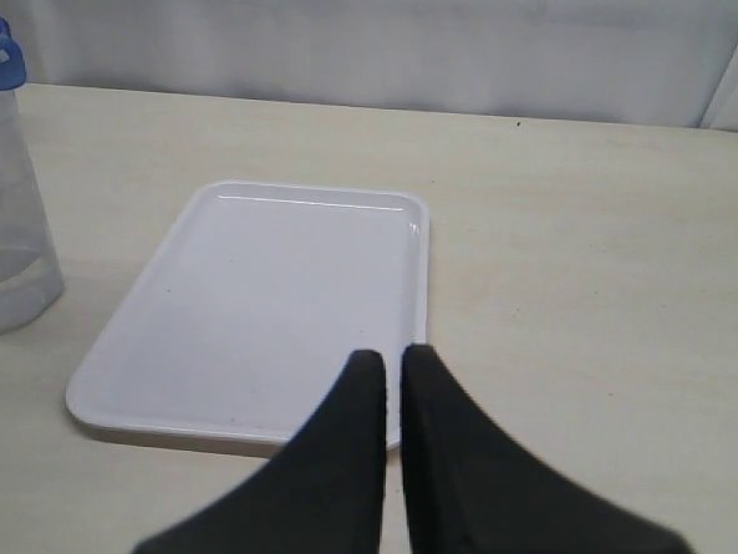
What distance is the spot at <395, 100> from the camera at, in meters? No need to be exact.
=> 0.71 m.
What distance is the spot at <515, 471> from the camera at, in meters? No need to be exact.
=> 0.07 m.
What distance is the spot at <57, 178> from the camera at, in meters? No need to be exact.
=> 0.55 m.
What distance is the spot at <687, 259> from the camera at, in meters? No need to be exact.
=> 0.49 m.
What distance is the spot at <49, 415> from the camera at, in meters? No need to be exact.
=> 0.34 m.
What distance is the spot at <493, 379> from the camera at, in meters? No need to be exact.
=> 0.38 m.
